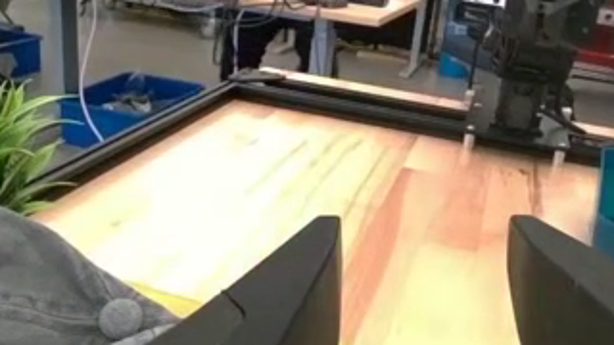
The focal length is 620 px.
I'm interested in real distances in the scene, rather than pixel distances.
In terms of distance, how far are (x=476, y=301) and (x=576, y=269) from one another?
39.0 centimetres

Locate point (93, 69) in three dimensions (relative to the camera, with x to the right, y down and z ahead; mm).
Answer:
(-1128, -552, 3417)

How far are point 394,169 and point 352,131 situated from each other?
12.6cm

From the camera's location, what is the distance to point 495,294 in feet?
1.51

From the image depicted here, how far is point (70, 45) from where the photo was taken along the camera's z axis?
3153 millimetres

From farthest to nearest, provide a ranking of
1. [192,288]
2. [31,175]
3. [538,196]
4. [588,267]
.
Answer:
[538,196], [192,288], [31,175], [588,267]

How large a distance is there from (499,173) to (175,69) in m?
3.07

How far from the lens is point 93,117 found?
2.99 metres

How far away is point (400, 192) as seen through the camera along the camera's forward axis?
0.62 metres

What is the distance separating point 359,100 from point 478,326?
1.605ft

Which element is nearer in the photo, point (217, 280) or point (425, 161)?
point (217, 280)

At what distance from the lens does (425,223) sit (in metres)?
0.56

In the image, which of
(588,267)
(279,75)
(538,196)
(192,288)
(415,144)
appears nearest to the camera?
(588,267)

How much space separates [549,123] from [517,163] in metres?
0.09

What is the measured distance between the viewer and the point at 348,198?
59.8cm

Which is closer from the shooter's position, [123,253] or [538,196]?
[123,253]

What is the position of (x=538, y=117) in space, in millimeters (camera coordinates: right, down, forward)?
(285, -67, 737)

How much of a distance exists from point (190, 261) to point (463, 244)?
0.23m

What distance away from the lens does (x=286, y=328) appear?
69 millimetres

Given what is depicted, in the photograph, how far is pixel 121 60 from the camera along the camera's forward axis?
11.809ft

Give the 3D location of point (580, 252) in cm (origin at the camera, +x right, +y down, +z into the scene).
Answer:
(3.8, 1.1, 8.4)

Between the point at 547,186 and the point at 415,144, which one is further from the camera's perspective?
the point at 415,144

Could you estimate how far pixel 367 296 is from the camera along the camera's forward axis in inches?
17.67
